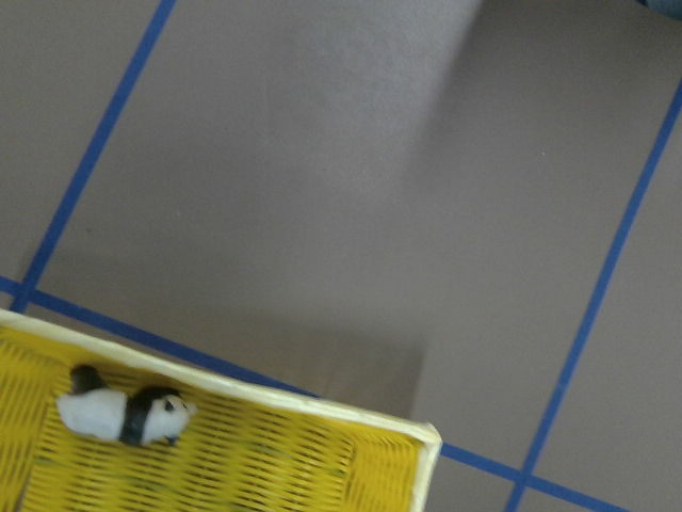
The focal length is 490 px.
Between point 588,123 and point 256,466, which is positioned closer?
point 256,466

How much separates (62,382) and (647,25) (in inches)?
21.23

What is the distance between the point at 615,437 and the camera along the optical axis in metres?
0.406

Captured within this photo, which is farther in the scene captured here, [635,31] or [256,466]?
[635,31]

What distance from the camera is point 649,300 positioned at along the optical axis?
0.412 metres

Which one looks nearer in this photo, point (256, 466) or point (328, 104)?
point (256, 466)

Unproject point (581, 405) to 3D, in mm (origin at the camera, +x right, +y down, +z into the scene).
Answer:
(197, 124, 402)

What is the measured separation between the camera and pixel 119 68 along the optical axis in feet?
1.175

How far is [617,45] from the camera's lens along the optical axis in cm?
41.3

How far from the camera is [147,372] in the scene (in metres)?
0.335

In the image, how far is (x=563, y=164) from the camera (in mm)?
404

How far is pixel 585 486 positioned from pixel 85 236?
43.7cm

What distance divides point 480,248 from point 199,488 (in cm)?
27.4

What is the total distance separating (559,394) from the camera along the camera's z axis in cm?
40.0

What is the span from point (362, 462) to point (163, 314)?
0.178m

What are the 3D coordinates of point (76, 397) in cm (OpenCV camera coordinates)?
(-16.6, 8.9, 30.7)

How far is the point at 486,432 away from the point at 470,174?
0.206m

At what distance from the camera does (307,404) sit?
0.970 feet

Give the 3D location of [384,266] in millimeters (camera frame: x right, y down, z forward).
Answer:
(33, 9, 382)

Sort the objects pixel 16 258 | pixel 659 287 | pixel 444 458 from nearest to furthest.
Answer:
pixel 16 258 < pixel 444 458 < pixel 659 287

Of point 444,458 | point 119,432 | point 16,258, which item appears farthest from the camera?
point 444,458

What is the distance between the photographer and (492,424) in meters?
0.391

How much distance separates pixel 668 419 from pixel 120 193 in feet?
1.563
